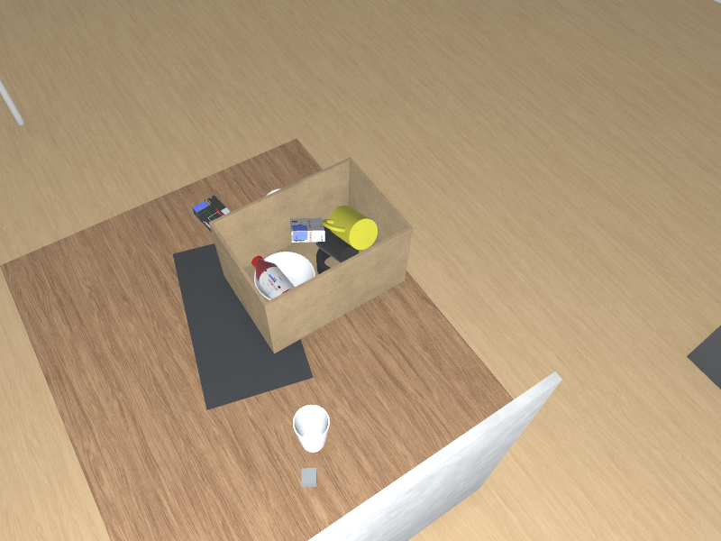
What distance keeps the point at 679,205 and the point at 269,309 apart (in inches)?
79.85

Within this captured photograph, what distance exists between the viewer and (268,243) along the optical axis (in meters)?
1.537

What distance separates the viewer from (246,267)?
155.5 cm

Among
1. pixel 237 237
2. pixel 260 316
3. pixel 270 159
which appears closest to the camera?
pixel 260 316

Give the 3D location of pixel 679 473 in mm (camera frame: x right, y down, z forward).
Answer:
(1011, 645, 1919)

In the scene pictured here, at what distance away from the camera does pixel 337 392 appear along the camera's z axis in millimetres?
1377

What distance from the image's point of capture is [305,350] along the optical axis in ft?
4.702

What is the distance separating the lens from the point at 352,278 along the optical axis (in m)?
1.376

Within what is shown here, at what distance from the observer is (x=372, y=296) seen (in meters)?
1.508

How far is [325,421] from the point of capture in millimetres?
1252

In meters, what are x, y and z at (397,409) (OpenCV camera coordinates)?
(0.082, 0.313, 1.358)

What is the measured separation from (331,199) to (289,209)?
12.5 cm

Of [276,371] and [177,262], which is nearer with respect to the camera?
[276,371]

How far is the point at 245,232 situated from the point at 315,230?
0.588 ft

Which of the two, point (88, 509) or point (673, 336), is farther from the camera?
point (673, 336)

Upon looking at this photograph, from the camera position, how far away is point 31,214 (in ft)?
7.922

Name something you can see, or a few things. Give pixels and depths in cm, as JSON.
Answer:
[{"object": "mug", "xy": [351, 227], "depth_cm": 135.0}, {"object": "box", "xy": [210, 210], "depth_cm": 162.4}, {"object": "cube", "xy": [309, 477], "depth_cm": 124.0}]

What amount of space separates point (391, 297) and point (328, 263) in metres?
0.188
